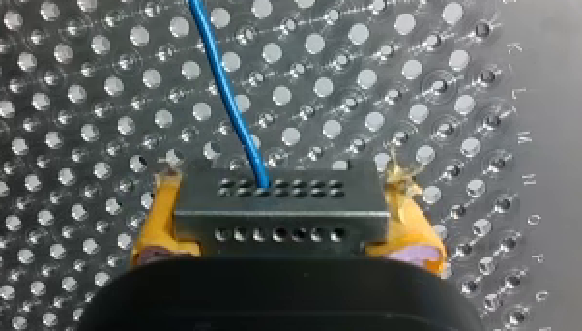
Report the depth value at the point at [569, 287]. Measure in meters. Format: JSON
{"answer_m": 0.282}
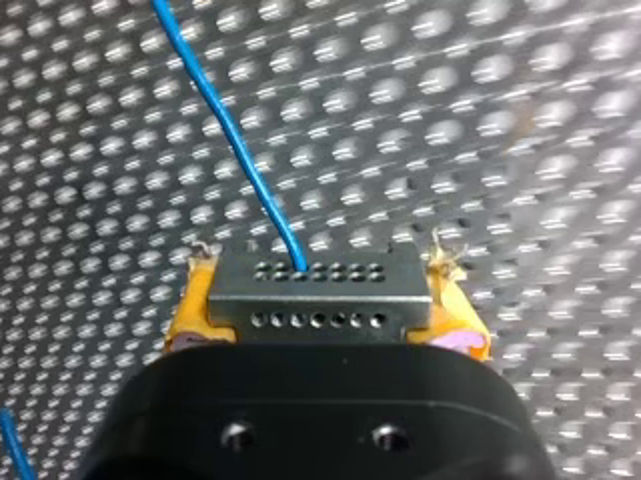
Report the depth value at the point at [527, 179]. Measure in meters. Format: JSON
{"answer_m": 0.235}
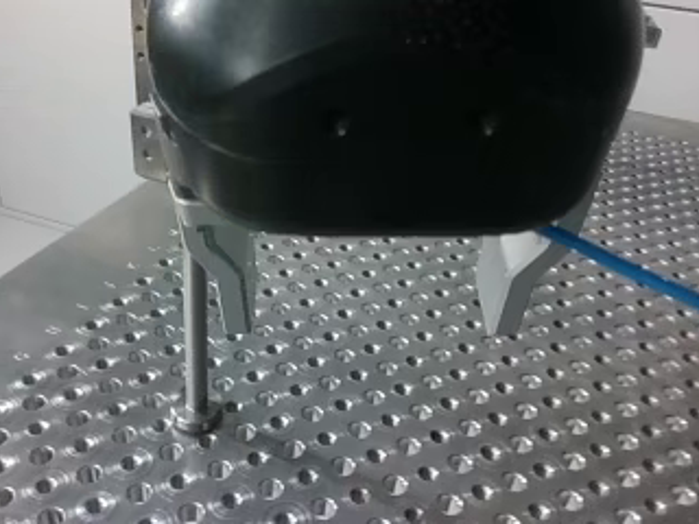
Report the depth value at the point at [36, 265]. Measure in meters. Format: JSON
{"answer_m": 0.331}
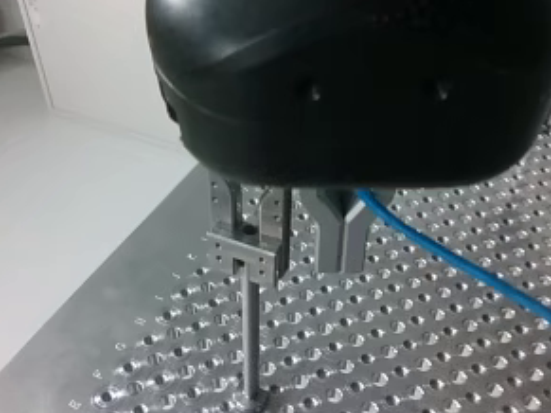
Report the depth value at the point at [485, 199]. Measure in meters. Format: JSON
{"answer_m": 0.447}
